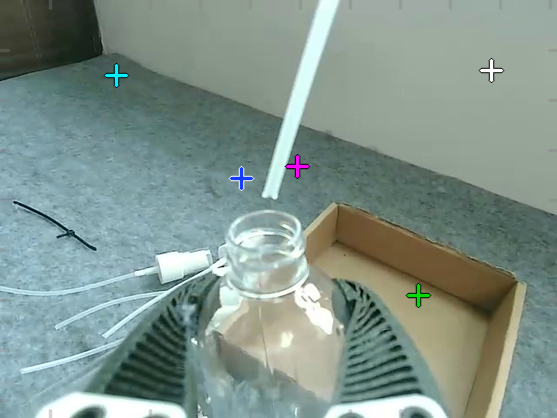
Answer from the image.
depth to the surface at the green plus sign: 12.4 in
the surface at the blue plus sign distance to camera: 16.9 in
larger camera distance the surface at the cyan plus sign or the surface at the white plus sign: the surface at the cyan plus sign
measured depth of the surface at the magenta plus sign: 17.9 in
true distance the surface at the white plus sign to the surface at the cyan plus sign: 21.3 in
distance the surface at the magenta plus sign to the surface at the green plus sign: 8.1 in
